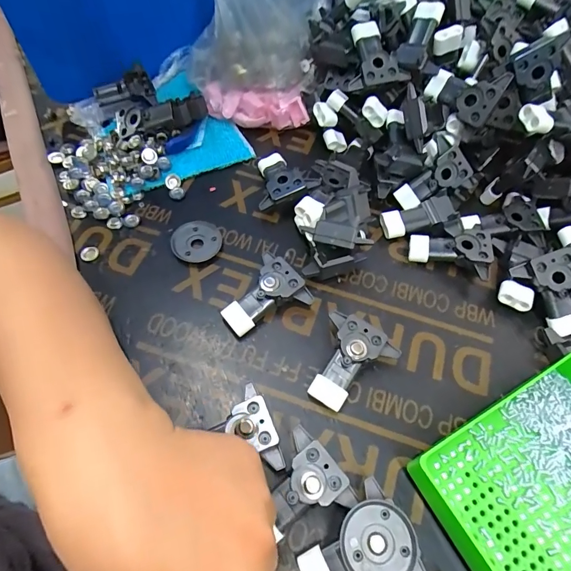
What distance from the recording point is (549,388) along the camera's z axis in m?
0.277

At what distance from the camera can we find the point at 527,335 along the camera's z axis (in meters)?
0.316

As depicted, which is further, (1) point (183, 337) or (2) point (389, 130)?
(2) point (389, 130)

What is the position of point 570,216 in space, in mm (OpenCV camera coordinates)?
(257, -62, 346)

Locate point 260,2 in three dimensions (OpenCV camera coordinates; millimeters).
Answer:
(-23, -268, 364)

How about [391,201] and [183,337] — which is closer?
[183,337]

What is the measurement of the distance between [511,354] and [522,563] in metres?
0.141

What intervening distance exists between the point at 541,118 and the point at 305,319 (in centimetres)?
25.3

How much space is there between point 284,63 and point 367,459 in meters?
0.383

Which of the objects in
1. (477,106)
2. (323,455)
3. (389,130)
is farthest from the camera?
(389,130)

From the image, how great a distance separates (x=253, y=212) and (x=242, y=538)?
0.267 meters

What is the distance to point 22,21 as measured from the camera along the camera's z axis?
0.435 metres

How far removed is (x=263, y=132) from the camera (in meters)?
0.418

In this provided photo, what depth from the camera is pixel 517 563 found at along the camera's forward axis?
22.8cm

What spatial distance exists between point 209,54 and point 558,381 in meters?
0.419

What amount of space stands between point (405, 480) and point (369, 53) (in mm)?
362

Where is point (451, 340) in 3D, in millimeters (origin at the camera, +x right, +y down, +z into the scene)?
(134, 45, 311)

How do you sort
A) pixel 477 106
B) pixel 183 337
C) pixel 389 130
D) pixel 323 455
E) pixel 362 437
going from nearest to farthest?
pixel 323 455 < pixel 362 437 < pixel 183 337 < pixel 477 106 < pixel 389 130

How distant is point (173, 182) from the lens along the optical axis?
370 mm

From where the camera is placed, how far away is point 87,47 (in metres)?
0.487

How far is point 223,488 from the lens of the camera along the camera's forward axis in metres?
0.163

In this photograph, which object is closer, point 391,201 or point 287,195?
point 287,195

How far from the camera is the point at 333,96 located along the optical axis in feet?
1.254
